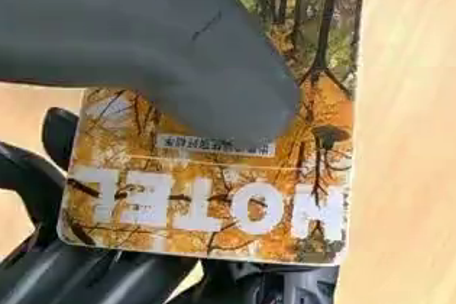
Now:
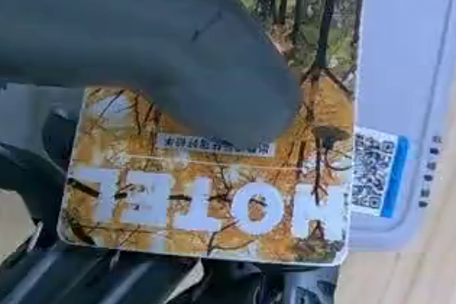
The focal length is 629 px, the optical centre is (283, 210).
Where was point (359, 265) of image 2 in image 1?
hidden
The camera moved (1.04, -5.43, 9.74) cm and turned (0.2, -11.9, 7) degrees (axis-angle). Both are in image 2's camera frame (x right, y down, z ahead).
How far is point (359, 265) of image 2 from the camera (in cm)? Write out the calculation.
Match in image 1: hidden, so can't triangulate
Depth ≈ 20.9 cm
